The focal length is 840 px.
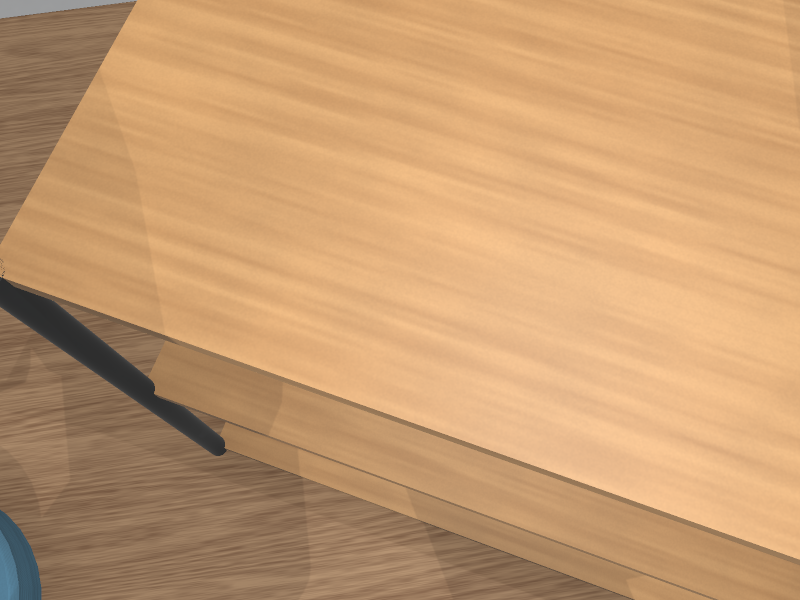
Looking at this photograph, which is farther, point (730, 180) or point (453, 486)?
point (453, 486)

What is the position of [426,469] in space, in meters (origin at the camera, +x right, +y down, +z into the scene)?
(0.011, 0.069, 0.338)

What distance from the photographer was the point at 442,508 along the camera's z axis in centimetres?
46.5

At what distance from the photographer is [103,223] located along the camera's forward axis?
0.749 feet

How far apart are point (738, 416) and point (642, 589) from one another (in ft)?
0.907

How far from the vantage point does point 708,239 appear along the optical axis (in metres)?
0.223

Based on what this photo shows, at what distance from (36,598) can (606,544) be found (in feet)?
1.016

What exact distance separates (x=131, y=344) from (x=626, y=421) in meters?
0.372

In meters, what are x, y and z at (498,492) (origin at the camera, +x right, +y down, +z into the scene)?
(0.039, 0.077, 0.335)

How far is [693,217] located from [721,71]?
0.048 meters

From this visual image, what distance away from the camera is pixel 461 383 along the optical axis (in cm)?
21.1

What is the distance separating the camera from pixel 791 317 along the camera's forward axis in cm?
21.5

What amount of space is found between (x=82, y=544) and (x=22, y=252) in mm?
296

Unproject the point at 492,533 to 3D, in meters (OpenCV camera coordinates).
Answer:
(0.051, 0.128, 0.460)

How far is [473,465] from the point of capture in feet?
1.110

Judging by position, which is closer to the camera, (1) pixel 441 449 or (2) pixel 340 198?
(2) pixel 340 198

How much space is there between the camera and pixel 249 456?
477 millimetres

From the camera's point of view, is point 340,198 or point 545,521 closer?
point 340,198

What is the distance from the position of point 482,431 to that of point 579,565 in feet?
0.922

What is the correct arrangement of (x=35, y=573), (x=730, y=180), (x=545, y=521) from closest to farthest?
(x=730, y=180), (x=545, y=521), (x=35, y=573)

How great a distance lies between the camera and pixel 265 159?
0.767 feet

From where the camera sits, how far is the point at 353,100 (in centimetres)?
24.0

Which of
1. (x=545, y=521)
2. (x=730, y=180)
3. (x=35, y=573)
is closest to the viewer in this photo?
(x=730, y=180)
